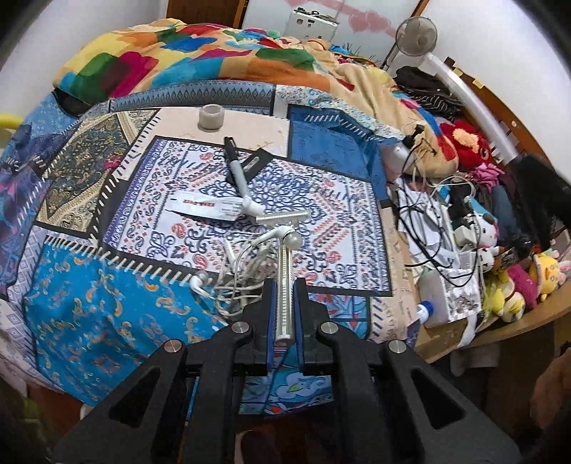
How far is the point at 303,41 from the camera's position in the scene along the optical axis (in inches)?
31.14

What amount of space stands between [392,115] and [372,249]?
0.431 metres

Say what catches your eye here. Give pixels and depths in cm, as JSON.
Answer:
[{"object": "silver razor", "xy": [284, 251], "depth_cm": 14.0}, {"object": "flat white wrapper", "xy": [202, 208], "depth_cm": 20.3}, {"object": "patterned bedspread", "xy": [107, 303], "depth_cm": 13.7}, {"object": "small black strip", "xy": [255, 162], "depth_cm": 25.7}]

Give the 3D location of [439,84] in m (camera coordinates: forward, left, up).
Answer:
(0.799, -0.871, 0.828)

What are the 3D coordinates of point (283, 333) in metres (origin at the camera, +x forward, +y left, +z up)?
(0.090, 0.001, -0.046)

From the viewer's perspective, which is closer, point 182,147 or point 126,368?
point 126,368

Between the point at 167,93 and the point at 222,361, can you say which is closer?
the point at 222,361

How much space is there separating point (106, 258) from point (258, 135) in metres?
0.247

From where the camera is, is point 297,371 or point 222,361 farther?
point 297,371

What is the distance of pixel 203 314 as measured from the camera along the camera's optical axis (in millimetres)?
165

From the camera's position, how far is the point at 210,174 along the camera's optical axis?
234mm

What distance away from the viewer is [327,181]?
279mm

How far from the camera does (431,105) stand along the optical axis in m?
0.823

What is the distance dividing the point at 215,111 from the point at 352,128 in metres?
0.265

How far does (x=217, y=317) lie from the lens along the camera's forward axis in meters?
0.167

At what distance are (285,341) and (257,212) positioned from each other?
13.3cm

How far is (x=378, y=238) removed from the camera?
0.257 metres

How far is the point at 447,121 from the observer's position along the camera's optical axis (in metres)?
0.816
